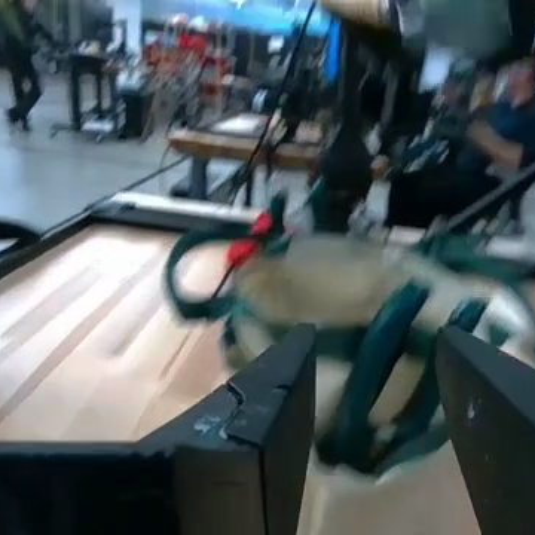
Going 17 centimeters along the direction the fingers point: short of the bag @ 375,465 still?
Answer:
Nope.
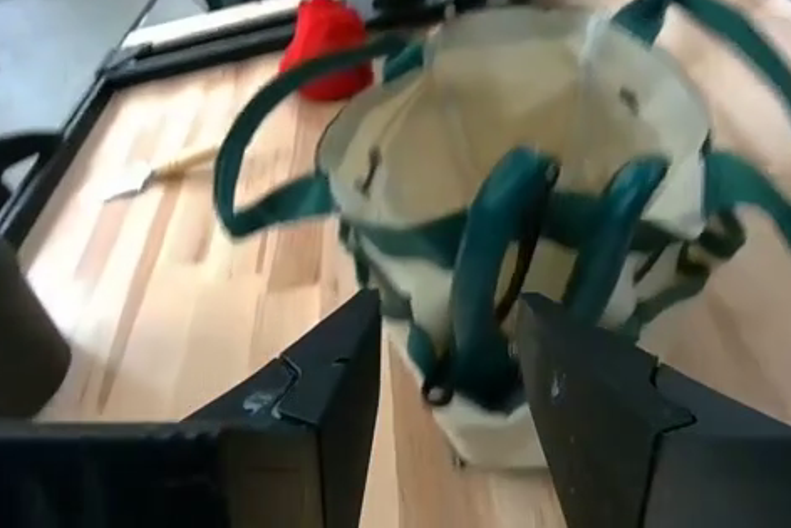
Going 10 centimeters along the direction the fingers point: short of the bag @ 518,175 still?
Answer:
Nope.
